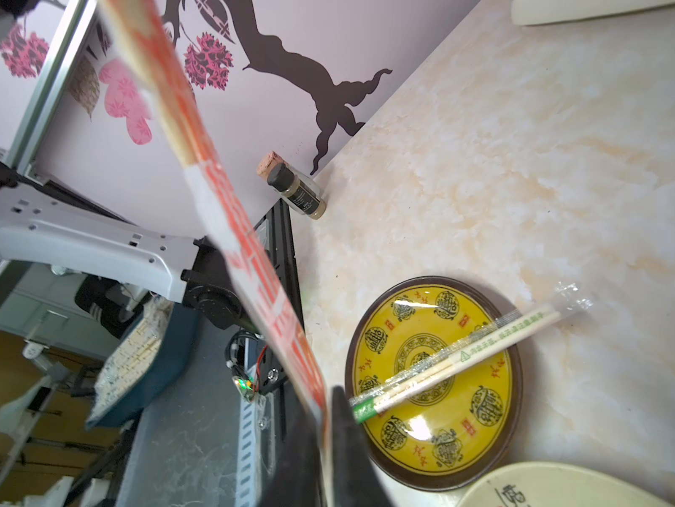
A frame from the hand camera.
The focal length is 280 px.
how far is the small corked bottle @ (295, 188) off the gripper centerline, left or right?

1.9 inches left

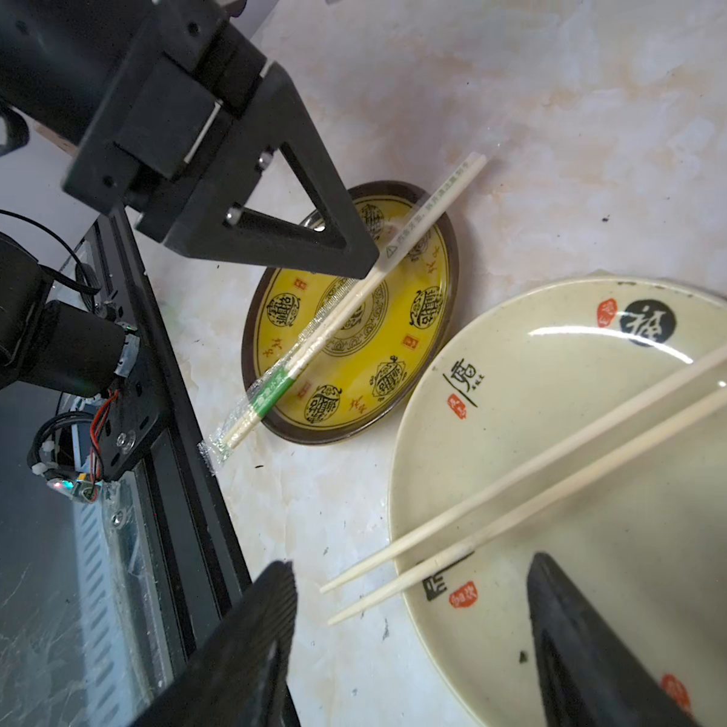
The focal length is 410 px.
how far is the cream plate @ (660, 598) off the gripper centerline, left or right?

3.1 inches right

